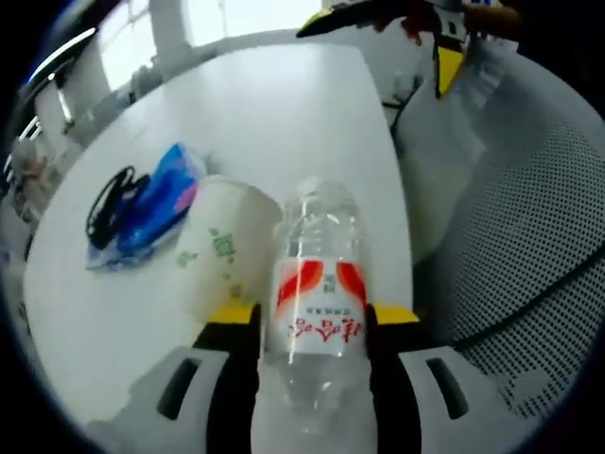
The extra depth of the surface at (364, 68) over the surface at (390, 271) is 16.0 in.
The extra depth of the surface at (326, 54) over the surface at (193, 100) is 13.0 in.
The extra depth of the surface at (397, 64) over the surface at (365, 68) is 35.9 in.
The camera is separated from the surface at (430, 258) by 6.3 in.
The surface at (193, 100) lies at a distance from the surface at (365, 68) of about 23.3 in.
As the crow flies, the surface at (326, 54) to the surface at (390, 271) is 41.6 in.
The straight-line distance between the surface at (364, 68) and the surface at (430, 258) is 28.5 in.
